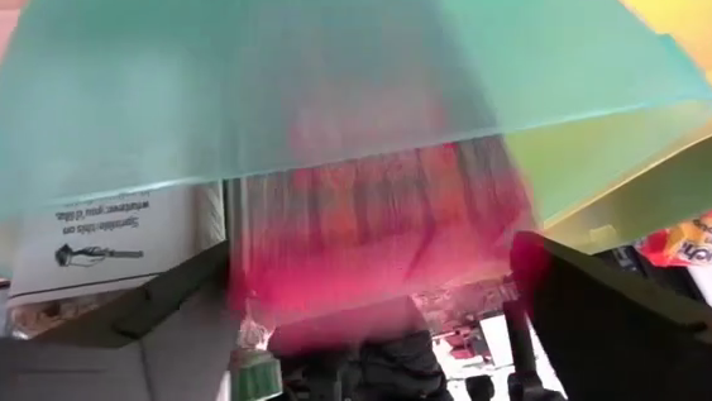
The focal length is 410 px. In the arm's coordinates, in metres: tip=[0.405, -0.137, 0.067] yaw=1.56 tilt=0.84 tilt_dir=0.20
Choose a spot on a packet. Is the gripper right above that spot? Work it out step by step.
Packet: pixel (367, 224)
Going straight down, the gripper lands at: (322, 33)
Offset right in the picture: about -0.004 m
Offset up in the picture: about 0.022 m (as if seen from straight overhead; perspective puts the point's pixel below the landing spot)
Picture right, in the arm's axes = (cos(yaw), sin(yaw)) = (cos(1.56), sin(1.56)) = (0.011, 1.000)
Picture up, in the arm's axes = (-sin(yaw), cos(yaw)) = (-1.000, 0.011)
Move = offset right * picture right + offset up * picture up = -0.004 * (0.011, 1.000) + 0.022 * (-1.000, 0.011) = (-0.022, -0.004) m
Target = tip + move = (0.405, -0.137) + (-0.022, -0.004) = (0.383, -0.141) m
Length of the move = sqrt((-0.022)^2 + (-0.004)^2) = 0.022 m
Lined up (within 0.02 m)? 0.022 >= 0.02, so no
